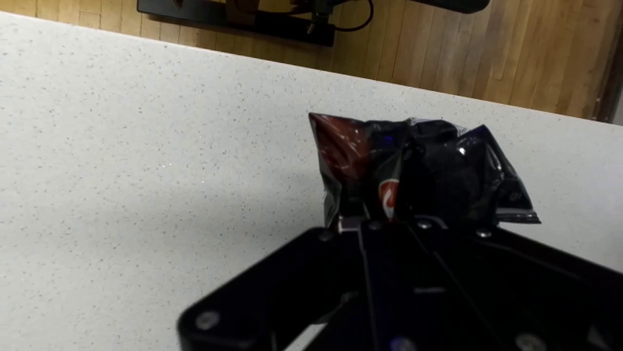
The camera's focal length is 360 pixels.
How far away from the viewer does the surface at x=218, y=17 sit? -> 110.5 centimeters
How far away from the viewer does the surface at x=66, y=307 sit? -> 41.5 centimeters
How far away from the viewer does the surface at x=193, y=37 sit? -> 112.2 centimeters
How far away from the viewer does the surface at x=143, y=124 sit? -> 39.6 centimeters
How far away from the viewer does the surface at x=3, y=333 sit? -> 40.6 centimeters
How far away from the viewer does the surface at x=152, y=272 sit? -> 42.8 centimeters
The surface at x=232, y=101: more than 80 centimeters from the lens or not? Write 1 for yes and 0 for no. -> 0
